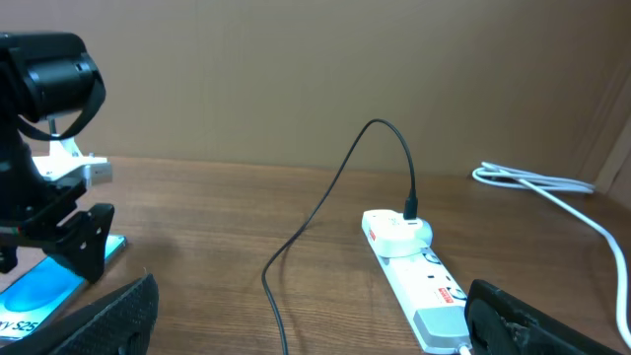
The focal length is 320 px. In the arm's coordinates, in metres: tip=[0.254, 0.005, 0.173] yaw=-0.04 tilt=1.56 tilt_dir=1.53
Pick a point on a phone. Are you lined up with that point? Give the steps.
Phone: pixel (40, 294)
Spot straight below the gripper: below the picture
Error right in the picture: about -0.252 m
Error up in the picture: about 0.153 m
Picture right, in the arm's axes = (cos(yaw), sin(yaw)) = (cos(-0.04), sin(-0.04)) = (0.999, -0.040)
Picture up, in the arm's axes = (-sin(yaw), cos(yaw)) = (0.040, 0.999)
Move = error right * picture right + error up * picture up = -0.252 * (0.999, -0.040) + 0.153 * (0.040, 0.999) = (-0.246, 0.163) m
New position = tip + move = (0.254, 0.005) + (-0.246, 0.163) = (0.008, 0.168) m
Length of the move = sqrt((-0.246)^2 + 0.163^2) = 0.295 m
Lined up (within 0.02 m)? 0.295 >= 0.02, so no
